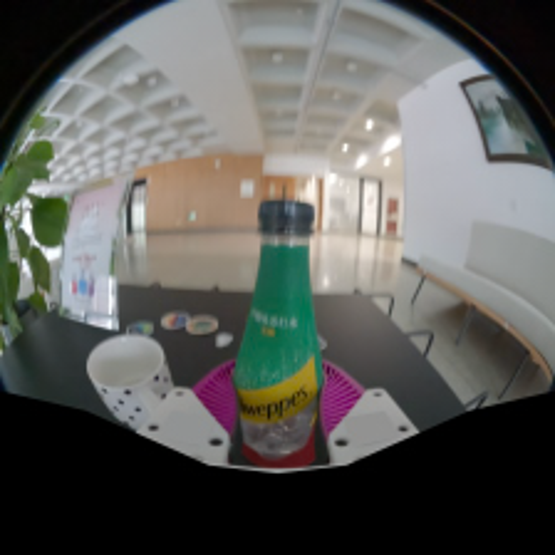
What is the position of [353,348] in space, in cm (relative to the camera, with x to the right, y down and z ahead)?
(13.1, 12.4, 34.7)

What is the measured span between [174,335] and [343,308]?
383mm

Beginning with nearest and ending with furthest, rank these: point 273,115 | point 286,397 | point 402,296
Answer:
point 286,397
point 402,296
point 273,115

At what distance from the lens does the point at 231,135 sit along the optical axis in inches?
182.00

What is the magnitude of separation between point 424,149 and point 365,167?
4010 millimetres

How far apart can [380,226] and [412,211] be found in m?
3.48

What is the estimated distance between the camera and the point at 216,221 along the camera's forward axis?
650.2 cm

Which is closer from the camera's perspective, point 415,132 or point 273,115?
point 415,132

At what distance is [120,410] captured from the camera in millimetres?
126

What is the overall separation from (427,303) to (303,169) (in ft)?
18.96

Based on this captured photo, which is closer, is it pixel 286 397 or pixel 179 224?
pixel 286 397

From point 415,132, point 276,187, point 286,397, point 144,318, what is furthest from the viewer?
point 276,187

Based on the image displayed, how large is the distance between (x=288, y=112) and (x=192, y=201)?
4.16 metres

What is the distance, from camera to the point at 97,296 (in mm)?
326

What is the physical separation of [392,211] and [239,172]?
496.1 cm

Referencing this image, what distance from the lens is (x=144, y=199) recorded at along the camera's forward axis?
623.4 cm

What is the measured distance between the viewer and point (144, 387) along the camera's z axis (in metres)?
0.14

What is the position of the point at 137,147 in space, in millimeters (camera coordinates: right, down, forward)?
(-4165, -3843, 4473)

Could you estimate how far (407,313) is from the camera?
1.41m

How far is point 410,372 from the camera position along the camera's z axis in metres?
0.27

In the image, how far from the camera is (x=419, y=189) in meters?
2.41

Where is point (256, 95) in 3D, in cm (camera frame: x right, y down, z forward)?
(-40.6, -344.4, 298.5)

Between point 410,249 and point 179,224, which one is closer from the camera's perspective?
point 410,249
